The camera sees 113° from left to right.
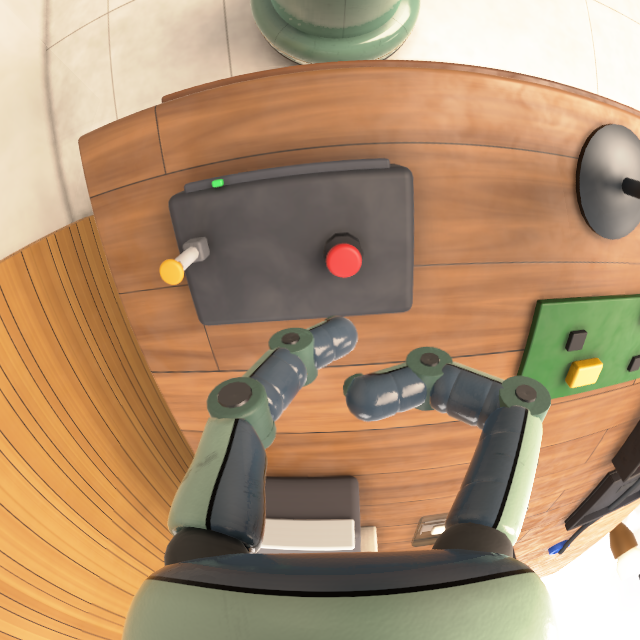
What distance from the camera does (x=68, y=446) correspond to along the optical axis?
787mm

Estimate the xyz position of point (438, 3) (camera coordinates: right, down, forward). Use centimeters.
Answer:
(37.8, -101.1, 63.4)

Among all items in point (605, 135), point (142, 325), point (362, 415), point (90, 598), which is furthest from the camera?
point (90, 598)

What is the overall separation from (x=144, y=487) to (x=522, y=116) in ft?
5.396

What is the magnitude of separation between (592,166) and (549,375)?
0.298 metres

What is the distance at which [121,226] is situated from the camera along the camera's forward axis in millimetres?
321

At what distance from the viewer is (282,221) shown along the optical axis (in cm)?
26.5

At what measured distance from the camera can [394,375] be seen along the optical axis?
0.216 feet

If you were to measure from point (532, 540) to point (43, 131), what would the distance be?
2.442 metres

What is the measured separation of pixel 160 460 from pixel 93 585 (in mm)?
712

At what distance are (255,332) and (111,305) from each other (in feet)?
3.437

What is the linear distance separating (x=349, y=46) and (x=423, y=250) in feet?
2.283

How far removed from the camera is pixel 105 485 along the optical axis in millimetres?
920

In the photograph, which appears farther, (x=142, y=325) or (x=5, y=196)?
(x=5, y=196)

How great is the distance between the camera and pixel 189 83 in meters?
0.808

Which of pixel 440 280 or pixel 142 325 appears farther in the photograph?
pixel 142 325

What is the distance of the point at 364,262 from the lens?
0.281 metres

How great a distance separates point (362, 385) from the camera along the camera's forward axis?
0.212 ft

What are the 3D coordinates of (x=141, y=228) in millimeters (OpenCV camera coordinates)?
(-204, -105, 323)

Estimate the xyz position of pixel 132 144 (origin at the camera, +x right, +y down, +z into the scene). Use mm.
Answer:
(-201, -188, 273)

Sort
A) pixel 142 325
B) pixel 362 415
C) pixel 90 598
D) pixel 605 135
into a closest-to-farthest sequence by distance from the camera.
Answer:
pixel 362 415 < pixel 605 135 < pixel 142 325 < pixel 90 598

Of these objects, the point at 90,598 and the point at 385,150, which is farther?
the point at 90,598

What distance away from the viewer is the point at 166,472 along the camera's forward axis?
53.54 inches
